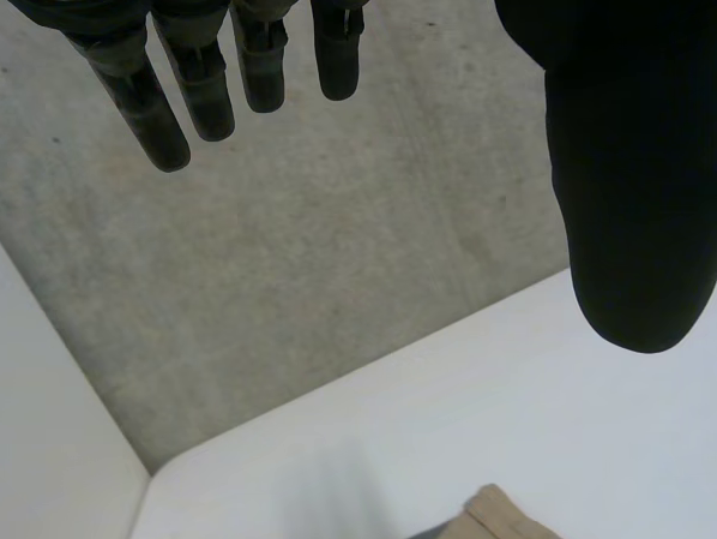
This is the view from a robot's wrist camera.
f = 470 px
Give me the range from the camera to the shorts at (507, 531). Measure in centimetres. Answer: 37.9 cm.
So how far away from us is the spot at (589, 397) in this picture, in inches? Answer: 19.2 in.
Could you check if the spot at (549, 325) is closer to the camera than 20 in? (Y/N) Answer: N.
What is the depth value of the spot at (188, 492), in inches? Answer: 23.6 in.
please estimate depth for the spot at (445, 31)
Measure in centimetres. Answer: 66.3 cm.
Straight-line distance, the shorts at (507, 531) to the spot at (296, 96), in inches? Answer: 21.9 in.
